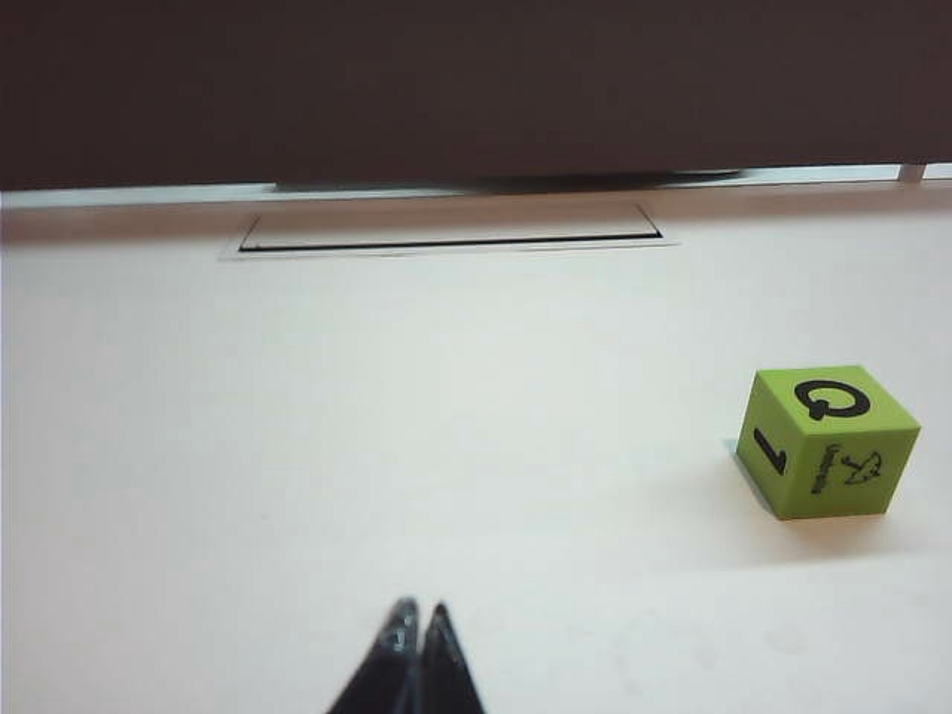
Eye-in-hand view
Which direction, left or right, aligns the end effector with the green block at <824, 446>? right
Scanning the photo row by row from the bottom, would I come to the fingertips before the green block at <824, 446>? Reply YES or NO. YES
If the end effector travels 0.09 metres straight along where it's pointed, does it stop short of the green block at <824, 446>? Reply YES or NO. YES
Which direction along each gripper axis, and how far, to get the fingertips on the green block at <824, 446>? right 0.152 metres, down 0.095 metres, forward 0.174 metres
